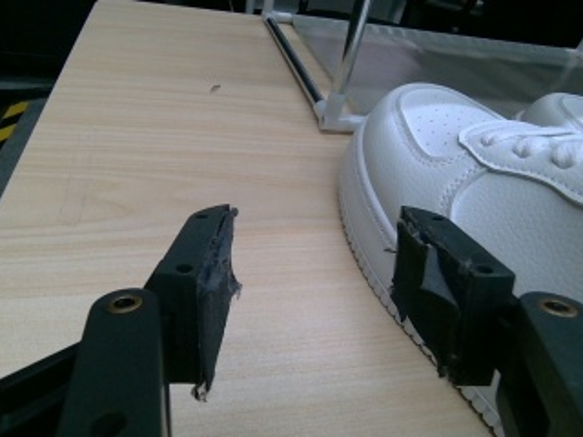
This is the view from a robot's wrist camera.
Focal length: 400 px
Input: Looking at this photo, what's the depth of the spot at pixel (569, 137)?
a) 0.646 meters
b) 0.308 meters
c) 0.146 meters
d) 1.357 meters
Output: c
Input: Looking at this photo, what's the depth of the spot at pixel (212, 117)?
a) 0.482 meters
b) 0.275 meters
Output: b
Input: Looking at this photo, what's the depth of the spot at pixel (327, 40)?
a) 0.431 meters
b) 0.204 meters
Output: a
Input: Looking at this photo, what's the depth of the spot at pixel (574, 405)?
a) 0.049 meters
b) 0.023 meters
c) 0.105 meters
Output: a
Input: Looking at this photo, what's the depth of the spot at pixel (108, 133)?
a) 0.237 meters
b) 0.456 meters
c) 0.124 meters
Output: a
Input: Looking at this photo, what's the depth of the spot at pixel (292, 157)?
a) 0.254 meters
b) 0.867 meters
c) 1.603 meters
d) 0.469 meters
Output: a
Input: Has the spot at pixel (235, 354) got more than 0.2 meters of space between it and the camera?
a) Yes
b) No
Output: b
